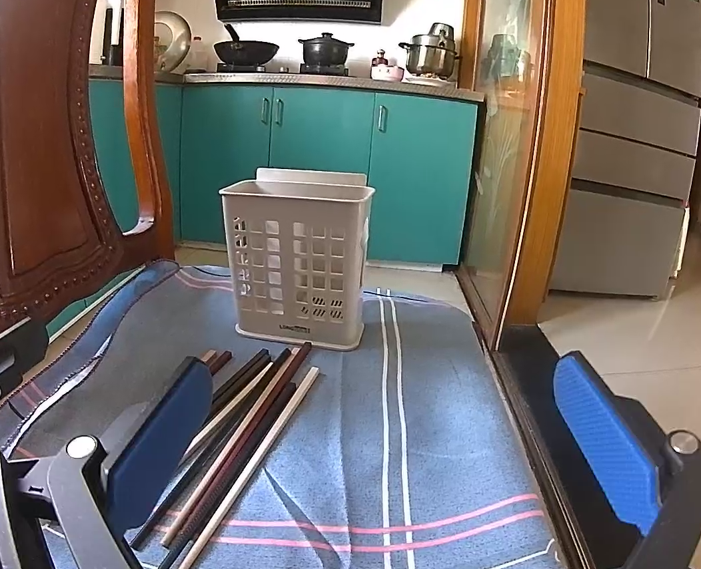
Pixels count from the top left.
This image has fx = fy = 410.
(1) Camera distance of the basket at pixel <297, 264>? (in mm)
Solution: 389 mm
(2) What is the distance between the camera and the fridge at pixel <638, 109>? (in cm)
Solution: 126.6 cm
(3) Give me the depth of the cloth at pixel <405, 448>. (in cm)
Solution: 28.6 cm
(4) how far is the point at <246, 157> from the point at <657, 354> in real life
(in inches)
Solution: 72.0 in
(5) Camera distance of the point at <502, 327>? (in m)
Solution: 1.185 m
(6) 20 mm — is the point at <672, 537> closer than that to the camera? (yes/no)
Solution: no
